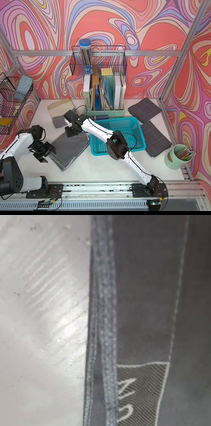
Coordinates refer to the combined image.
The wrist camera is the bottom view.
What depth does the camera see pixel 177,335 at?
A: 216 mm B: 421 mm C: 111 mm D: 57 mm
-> C
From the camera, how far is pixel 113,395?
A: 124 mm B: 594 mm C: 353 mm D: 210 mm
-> A
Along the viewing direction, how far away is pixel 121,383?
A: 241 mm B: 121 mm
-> B
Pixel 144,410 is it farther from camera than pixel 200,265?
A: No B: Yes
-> B
